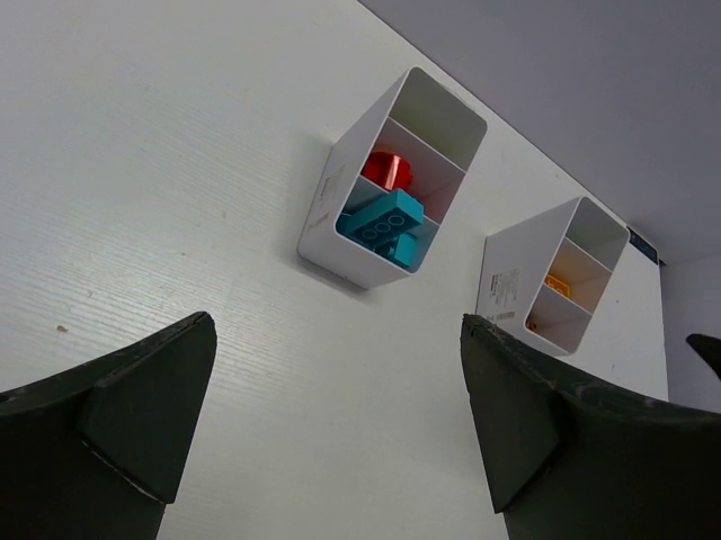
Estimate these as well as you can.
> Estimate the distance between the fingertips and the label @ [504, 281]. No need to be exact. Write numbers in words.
four hundred six millimetres
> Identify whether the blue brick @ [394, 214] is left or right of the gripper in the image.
right
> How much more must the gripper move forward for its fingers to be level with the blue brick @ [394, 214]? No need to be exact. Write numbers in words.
one hundred eighty-six millimetres
